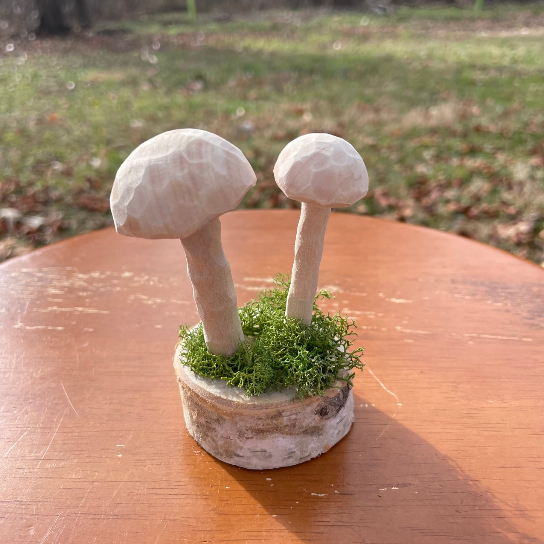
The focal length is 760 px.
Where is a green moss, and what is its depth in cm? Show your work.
Location: (279, 348)
Edge pixels: (184, 351), (362, 348)
Size in the image = √((362 − 184)² + (351 − 348)²) = 178 px
Real size ≈ 6.9 cm
Distance from the camera = focal length × real size / size in the image = 760 × 6.9 / 178 = 29.5 cm
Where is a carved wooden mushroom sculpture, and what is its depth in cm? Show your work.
Location: (189, 215)
Edge pixels: (164, 132), (231, 354)
Size in the image = √((231 − 164)² + (354 − 132)²) = 232 px
Real size ≈ 7.4 cm
Distance from the camera = focal length × real size / size in the image = 760 × 7.4 / 232 = 24.2 cm
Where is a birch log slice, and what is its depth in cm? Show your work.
Location: (261, 420)
Edge pixels: (183, 410), (346, 432)
Size in the image = √((346 − 183)² + (432 − 410)²) = 164 px
Real size ≈ 6.2 cm
Distance from the camera = focal length × real size / size in the image = 760 × 6.2 / 164 = 28.7 cm
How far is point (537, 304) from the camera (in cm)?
38.7
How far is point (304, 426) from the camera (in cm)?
28.6
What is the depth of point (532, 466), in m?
0.29
